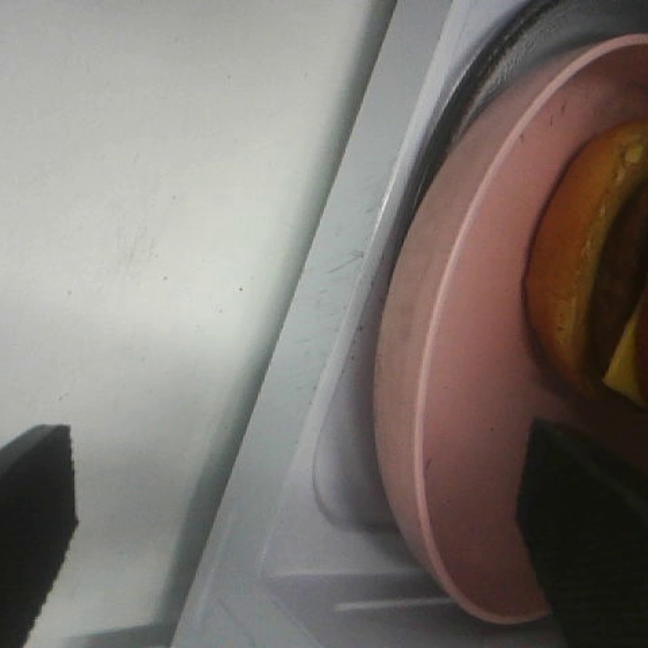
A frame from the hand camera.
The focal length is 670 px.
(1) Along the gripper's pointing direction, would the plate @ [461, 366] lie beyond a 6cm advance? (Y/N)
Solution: Y
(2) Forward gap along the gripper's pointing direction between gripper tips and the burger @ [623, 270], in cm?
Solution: approx. 10.9cm
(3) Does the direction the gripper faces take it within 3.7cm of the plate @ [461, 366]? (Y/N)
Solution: N
